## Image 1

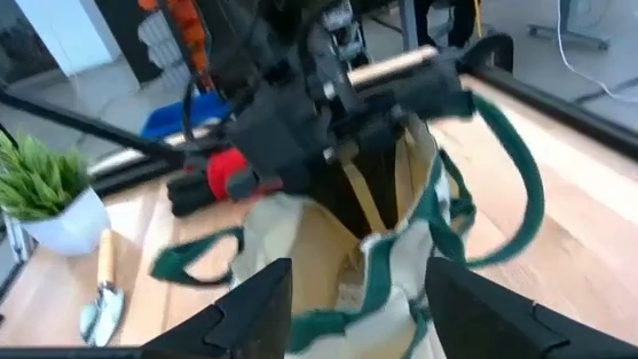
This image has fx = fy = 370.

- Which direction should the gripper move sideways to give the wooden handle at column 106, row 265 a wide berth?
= right
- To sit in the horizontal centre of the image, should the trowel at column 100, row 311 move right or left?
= right
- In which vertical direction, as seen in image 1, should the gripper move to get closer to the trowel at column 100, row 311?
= down
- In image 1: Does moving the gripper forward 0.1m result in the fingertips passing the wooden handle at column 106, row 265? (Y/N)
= N.
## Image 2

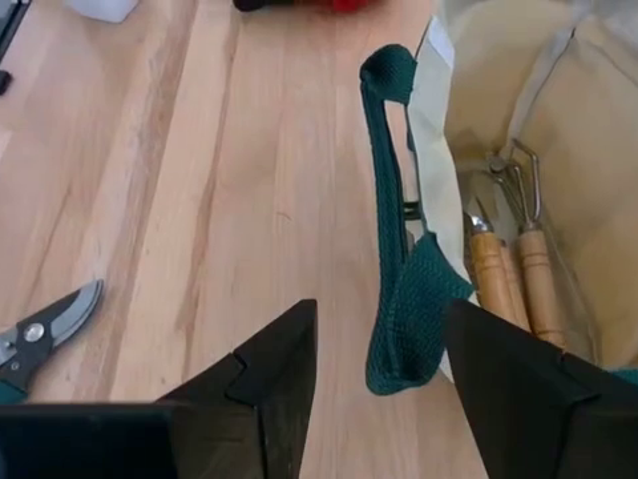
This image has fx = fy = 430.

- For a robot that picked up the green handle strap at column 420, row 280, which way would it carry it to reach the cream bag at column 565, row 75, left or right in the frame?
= right
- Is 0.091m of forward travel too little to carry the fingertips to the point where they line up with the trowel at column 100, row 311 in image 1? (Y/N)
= Y.
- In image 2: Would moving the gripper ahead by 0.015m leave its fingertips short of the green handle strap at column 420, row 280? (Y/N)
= Y.
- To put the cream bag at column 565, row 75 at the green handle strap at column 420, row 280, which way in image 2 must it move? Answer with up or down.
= down
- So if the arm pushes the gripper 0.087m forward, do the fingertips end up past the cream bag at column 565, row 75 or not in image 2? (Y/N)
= N.
